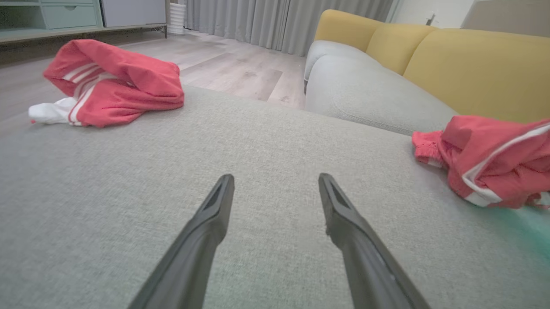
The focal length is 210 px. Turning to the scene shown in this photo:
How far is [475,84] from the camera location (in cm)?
83.2

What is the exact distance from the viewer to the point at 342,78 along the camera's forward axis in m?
0.84

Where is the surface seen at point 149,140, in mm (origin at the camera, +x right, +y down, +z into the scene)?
(-143, -16, 241)

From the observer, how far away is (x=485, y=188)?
0.695 feet

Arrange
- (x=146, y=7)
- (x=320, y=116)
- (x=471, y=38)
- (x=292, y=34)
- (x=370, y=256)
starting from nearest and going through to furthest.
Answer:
(x=370, y=256) < (x=320, y=116) < (x=471, y=38) < (x=146, y=7) < (x=292, y=34)

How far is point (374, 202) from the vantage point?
21.5cm

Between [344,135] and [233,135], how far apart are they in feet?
0.57

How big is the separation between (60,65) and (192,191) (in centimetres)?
23.7

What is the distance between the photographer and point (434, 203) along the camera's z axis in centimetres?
23.2

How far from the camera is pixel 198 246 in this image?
6.7 centimetres

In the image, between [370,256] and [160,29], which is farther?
[160,29]

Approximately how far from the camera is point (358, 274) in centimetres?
6.4

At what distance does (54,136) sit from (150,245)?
196 millimetres

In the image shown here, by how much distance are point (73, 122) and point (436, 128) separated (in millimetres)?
769

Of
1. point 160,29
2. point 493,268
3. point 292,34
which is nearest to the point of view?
point 493,268

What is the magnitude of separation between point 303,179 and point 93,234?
7.17 inches

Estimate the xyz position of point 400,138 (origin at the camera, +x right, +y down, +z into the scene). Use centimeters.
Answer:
(22.2, -2.9, 37.5)

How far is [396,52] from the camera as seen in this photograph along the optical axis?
1.64 metres

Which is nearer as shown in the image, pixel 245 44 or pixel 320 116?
pixel 320 116

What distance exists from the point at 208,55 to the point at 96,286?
247.0cm

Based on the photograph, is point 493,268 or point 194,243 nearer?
point 194,243

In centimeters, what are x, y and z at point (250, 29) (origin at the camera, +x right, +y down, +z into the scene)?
(-37.7, -196.1, 338.3)

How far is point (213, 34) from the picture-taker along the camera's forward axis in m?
3.49
